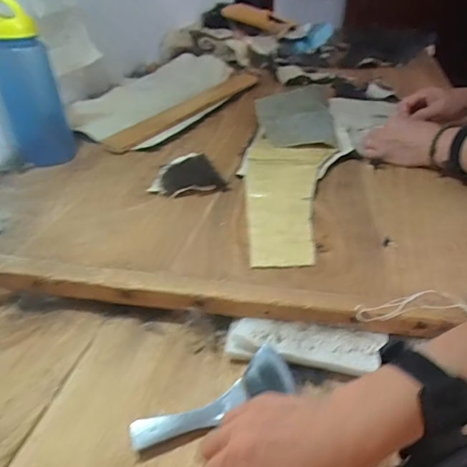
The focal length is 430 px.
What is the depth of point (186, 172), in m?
0.590
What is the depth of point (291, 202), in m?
0.600
